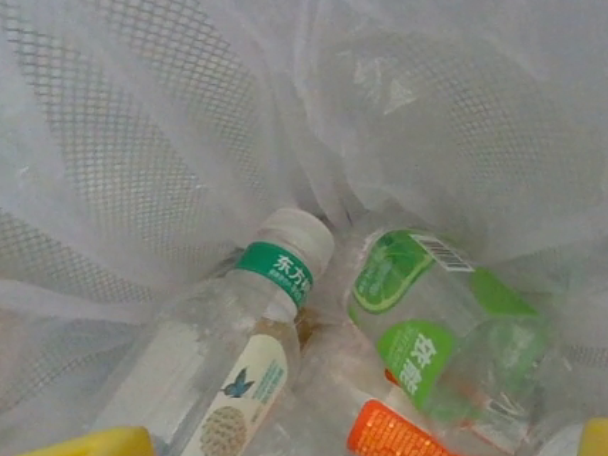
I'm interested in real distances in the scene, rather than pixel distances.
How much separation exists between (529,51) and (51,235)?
0.508 ft

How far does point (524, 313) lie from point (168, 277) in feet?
0.52

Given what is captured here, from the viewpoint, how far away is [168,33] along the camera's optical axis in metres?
0.14

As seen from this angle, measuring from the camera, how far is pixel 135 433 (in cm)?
9.0

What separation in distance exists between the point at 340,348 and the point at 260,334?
5.7 centimetres

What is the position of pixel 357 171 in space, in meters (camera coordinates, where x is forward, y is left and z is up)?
(0.213, -0.021, 0.022)

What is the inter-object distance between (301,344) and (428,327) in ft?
0.29

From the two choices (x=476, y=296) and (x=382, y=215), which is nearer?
(x=476, y=296)

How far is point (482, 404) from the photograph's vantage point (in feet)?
0.74

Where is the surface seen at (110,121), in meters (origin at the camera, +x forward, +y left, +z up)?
(0.168, 0.056, 0.031)

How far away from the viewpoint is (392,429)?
25.1 cm

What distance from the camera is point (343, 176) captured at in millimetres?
240

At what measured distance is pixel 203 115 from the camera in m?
0.18

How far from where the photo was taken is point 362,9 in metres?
0.13

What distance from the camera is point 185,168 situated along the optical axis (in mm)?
205

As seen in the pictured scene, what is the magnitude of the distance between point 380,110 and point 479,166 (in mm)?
38

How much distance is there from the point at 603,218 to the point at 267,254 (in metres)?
0.16

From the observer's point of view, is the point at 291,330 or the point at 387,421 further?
the point at 291,330

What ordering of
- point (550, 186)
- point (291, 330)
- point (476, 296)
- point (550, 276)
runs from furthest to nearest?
1. point (291, 330)
2. point (476, 296)
3. point (550, 276)
4. point (550, 186)

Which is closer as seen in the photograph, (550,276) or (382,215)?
(550,276)

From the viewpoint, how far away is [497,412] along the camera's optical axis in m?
0.22

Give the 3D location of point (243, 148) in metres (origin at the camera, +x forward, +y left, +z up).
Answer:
(0.208, 0.022, 0.029)

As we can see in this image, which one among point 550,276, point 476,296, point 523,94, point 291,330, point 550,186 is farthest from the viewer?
point 291,330
